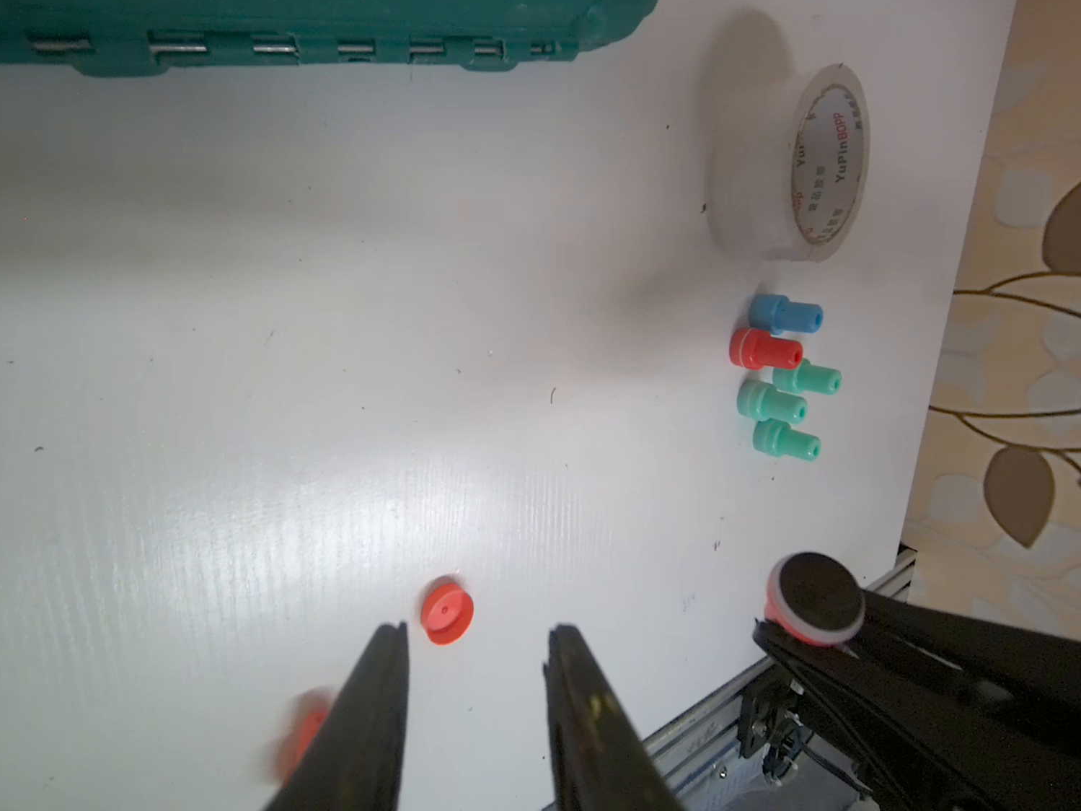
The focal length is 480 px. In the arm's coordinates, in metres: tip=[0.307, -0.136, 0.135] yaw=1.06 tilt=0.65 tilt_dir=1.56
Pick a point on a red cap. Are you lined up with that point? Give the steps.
Red cap: at (757, 352)
Where the gripper would land if it went straight down: (312, 467)
Offset right in the image ≈ 0.283 m
Offset up in the image ≈ 0.025 m
Image right, in the arm's axes = (cos(yaw), sin(yaw)) = (cos(1.06), sin(1.06)) = (0.489, 0.872)
Image up, in the arm's axes = (-sin(yaw), cos(yaw)) = (-0.872, 0.489)
Move = offset right × image right + offset up × image up = 0.283 × (0.489, 0.872) + 0.025 × (-0.872, 0.489) = (0.117, 0.259) m
Target = tip + move = (0.307, -0.136) + (0.117, 0.259) = (0.424, 0.123) m
Length of the move = √(0.117² + 0.259²) = 0.284 m
Lined up (within 0.02 m)? 0.284 ≥ 0.02, so no
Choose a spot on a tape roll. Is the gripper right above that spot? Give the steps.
Tape roll: at (791, 138)
Where the gripper would land if it went straight down: (312, 467)
Offset right in the image ≈ 0.238 m
Offset up in the image ≈ 0.137 m
Image right, in the arm's axes = (cos(yaw), sin(yaw)) = (cos(1.06), sin(1.06)) = (0.489, 0.872)
Image up, in the arm's axes = (-sin(yaw), cos(yaw)) = (-0.872, 0.489)
Move = offset right × image right + offset up × image up = 0.238 × (0.489, 0.872) + 0.137 × (-0.872, 0.489) = (-0.003, 0.275) m
Target = tip + move = (0.307, -0.136) + (-0.003, 0.275) = (0.304, 0.139) m
Length of the move = √((-0.003)² + 0.275²) = 0.275 m
Lined up (within 0.02 m)? 0.275 ≥ 0.02, so no
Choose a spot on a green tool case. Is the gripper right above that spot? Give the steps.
Green tool case: at (113, 9)
Where the gripper would land if it went straight down: (312, 467)
Offset right in the image ≈ -0.049 m
Offset up in the image ≈ 0.126 m
Image right, in the arm's axes = (cos(yaw), sin(yaw)) = (cos(1.06), sin(1.06)) = (0.489, 0.872)
Image up, in the arm's axes = (-sin(yaw), cos(yaw)) = (-0.872, 0.489)
Move = offset right × image right + offset up × image up = -0.049 × (0.489, 0.872) + 0.126 × (-0.872, 0.489) = (-0.134, 0.019) m
Target = tip + move = (0.307, -0.136) + (-0.134, 0.019) = (0.173, -0.117) m
Length of the move = √((-0.134)² + 0.019²) = 0.135 m
Lined up (within 0.02 m)? 0.135 ≥ 0.02, so no
